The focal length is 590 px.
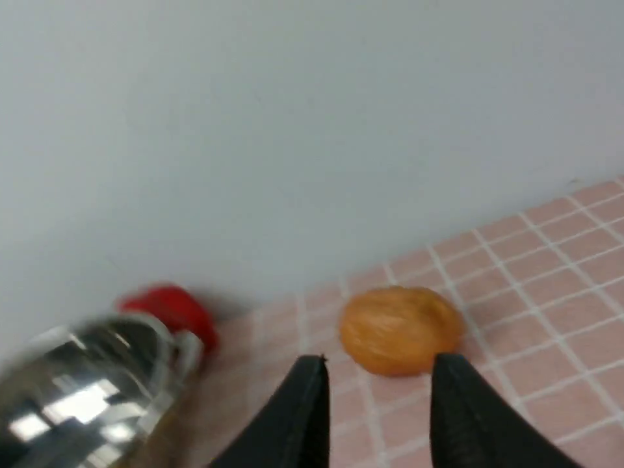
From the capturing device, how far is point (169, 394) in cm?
39.0

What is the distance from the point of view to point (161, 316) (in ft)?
1.679

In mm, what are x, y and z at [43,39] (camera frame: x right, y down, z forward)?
(-209, -152, 484)

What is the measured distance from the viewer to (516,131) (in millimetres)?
506

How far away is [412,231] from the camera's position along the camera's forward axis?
0.550m

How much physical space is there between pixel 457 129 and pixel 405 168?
0.184 feet

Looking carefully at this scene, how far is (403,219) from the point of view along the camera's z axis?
0.545 m

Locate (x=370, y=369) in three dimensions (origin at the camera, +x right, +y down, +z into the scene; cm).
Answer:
(4.0, 9.3, 40.0)

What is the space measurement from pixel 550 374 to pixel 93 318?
1.451 ft

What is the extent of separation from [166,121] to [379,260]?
228mm

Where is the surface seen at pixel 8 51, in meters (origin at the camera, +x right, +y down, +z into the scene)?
(-0.239, -0.145, 0.492)

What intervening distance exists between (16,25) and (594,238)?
1.556ft

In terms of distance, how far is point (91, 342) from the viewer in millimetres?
512

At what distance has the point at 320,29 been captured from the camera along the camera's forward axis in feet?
1.544

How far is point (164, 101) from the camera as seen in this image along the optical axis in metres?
0.500

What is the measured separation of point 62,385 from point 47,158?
19.4 cm

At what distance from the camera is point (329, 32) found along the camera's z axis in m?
0.471

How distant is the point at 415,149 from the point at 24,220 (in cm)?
36.0
